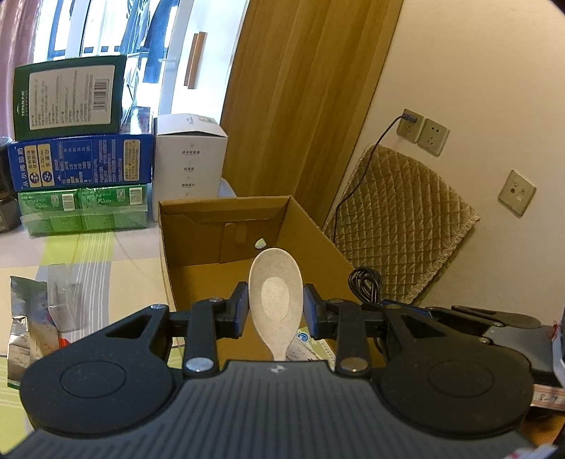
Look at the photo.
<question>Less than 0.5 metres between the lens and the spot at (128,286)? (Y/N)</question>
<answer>Y.</answer>
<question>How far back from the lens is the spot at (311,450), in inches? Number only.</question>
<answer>1.4</answer>
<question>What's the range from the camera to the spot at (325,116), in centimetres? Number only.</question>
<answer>72.8</answer>
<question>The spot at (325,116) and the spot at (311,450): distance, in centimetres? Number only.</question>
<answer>79.5</answer>
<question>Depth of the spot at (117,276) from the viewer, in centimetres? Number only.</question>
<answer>34.9</answer>
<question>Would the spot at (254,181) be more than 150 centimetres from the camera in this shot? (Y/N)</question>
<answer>N.</answer>
